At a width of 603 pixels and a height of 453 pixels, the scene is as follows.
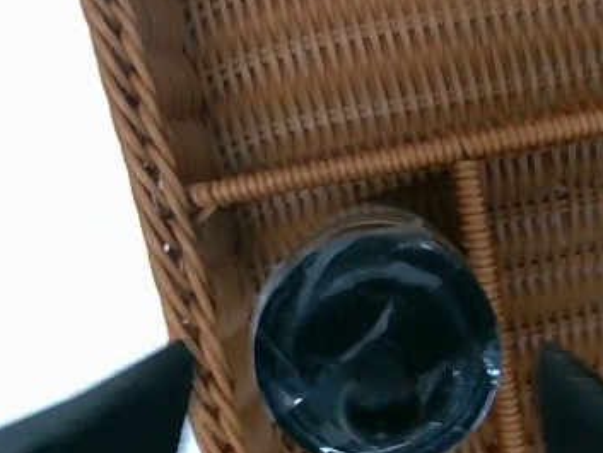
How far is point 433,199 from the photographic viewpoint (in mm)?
260

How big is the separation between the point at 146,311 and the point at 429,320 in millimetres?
165

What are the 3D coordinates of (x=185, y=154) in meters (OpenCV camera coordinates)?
(-0.038, -0.024, 0.235)

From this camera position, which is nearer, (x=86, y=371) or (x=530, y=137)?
(x=530, y=137)

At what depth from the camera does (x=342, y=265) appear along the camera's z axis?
0.159 metres

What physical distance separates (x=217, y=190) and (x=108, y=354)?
11.6cm

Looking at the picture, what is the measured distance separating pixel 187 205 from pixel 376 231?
0.086 metres

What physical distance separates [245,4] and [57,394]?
181 millimetres

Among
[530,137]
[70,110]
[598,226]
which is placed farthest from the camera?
[70,110]

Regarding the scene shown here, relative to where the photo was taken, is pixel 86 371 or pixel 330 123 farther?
pixel 86 371

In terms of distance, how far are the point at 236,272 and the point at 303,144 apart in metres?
0.056

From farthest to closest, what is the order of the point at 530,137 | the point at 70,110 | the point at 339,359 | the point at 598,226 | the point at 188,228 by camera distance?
the point at 70,110
the point at 598,226
the point at 188,228
the point at 530,137
the point at 339,359

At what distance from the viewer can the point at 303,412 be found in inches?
6.42

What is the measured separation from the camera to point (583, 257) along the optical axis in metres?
0.256

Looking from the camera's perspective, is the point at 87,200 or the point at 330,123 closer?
the point at 330,123

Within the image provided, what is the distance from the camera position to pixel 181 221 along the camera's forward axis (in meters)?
0.224

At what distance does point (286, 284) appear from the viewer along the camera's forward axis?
0.535 ft

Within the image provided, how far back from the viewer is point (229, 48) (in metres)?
0.265

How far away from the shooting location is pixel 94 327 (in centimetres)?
29.4

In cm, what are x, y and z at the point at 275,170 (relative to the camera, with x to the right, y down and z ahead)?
(-0.7, -1.7, 21.4)

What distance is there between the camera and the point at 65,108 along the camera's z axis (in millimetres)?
286

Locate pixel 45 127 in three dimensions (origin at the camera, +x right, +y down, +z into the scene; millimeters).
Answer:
(-102, -39, 288)

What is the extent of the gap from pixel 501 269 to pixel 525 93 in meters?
0.069
